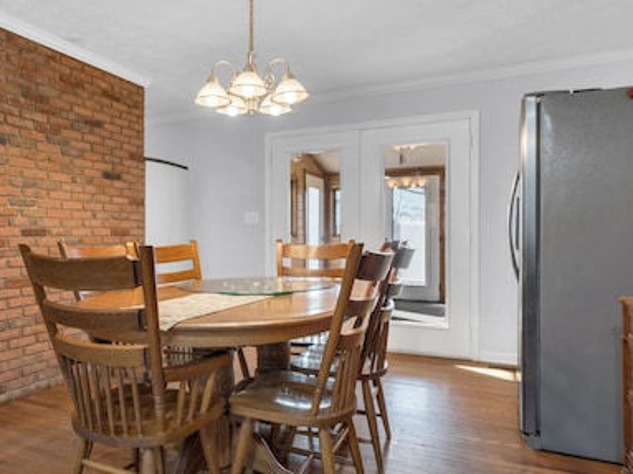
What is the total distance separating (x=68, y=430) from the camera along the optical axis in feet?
8.37

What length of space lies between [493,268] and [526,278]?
1.74m

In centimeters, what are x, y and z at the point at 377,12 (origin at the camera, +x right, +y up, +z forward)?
(34, 133, 315)

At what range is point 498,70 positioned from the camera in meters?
4.25

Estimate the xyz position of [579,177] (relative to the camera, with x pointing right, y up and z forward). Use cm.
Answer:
(115, 27, 251)

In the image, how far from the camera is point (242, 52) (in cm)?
366

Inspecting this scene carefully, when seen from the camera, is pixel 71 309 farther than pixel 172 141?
No

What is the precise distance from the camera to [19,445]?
2329 millimetres

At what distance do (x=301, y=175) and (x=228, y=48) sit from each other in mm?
1593

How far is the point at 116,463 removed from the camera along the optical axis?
2.22 metres

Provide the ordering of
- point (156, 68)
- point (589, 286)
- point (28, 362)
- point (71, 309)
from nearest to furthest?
point (71, 309), point (589, 286), point (28, 362), point (156, 68)

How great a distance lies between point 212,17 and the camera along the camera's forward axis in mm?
3074

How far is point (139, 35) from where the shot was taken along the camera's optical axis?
3287 mm

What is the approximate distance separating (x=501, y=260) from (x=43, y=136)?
3542mm

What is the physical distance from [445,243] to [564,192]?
1953mm

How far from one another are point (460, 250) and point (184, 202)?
273 centimetres

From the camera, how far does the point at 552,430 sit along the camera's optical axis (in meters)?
2.56

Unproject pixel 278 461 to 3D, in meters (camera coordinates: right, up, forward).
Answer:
(-0.16, -0.92, 2.07)

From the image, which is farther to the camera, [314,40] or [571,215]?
[314,40]

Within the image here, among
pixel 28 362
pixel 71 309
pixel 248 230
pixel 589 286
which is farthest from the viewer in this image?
pixel 248 230

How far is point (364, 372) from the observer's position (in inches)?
92.6

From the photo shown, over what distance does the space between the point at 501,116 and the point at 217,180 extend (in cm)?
263

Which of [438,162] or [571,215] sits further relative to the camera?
[438,162]
